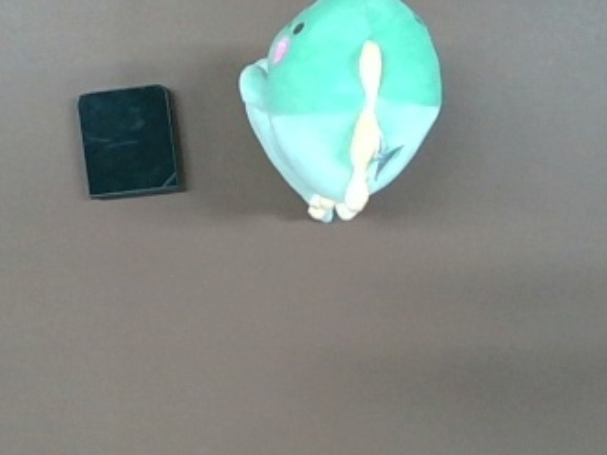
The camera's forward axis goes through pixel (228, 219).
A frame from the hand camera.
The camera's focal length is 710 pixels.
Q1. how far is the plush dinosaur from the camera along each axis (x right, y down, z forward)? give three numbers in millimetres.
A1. [63, -66, 389]

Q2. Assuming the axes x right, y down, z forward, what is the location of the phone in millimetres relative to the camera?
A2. [-78, -62, 560]

